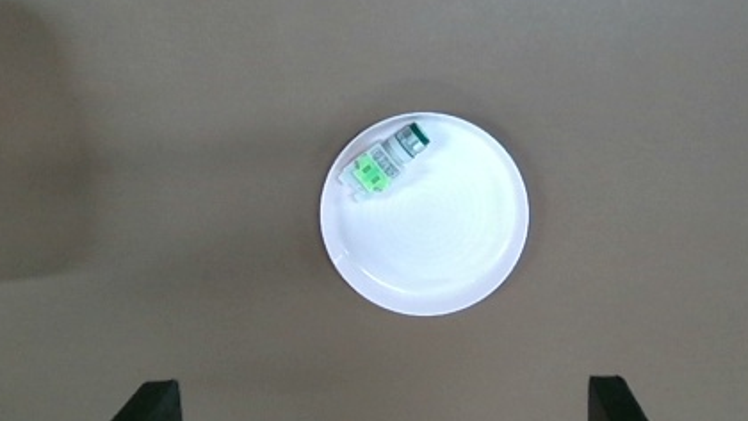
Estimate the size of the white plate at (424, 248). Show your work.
True size ≈ 18.4 cm
Edge pixels: (321, 214), (528, 214)
Size in the image = 528 − 321 = 207 px
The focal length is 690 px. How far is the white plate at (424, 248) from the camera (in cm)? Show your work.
Depth = focal length × true size / size in the image = 690 × 18.4 / 207 = 61.3 cm
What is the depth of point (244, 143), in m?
0.621
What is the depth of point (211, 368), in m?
0.653
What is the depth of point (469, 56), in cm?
60.7
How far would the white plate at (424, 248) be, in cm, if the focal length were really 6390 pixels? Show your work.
Depth = focal length × true size / size in the image = 6390 × 18.4 / 207 = 568.0 cm
